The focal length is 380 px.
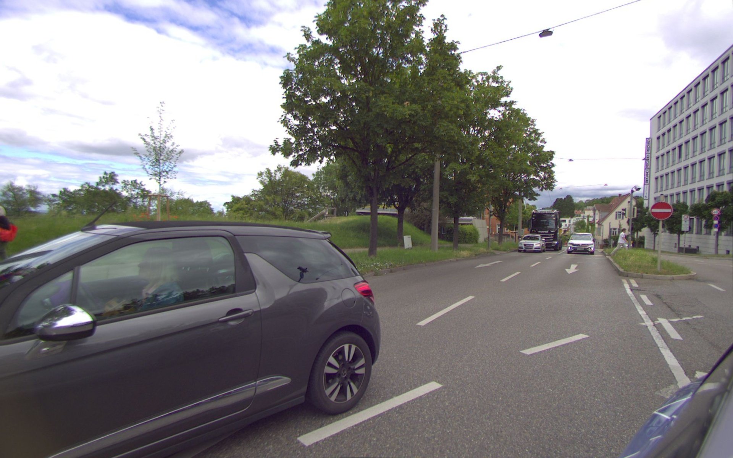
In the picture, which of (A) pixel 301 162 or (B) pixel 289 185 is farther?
(B) pixel 289 185

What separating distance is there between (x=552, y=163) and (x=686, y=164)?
1409 inches

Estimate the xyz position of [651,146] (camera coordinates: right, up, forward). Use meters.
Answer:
(52.09, 13.58, 68.18)

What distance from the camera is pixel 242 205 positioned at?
2785 inches

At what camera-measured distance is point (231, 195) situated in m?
78.6

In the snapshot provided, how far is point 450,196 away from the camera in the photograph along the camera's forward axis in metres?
21.0

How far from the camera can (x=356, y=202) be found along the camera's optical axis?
2514 cm

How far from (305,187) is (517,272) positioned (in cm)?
6445

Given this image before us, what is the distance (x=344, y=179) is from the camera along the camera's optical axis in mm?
26635

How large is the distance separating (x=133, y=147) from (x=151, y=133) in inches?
32.9

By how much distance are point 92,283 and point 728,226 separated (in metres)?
50.9

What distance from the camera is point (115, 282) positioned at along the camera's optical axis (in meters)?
2.96

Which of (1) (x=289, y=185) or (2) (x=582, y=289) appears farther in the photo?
(1) (x=289, y=185)

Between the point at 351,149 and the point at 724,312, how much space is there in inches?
435

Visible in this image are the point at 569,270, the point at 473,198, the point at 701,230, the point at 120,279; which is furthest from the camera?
the point at 701,230

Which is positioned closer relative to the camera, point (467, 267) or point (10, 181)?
point (467, 267)

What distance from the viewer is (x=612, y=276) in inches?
472

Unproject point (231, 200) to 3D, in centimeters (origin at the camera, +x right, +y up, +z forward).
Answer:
(-2655, 484, 7756)

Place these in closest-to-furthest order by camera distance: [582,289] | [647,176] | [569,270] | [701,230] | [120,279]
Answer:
[120,279], [582,289], [569,270], [701,230], [647,176]

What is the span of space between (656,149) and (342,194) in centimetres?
6904

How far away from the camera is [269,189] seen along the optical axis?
75.8 meters

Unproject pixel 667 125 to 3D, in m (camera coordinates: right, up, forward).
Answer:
(50.04, 15.55, 61.92)

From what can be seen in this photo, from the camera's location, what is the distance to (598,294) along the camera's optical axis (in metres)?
8.55
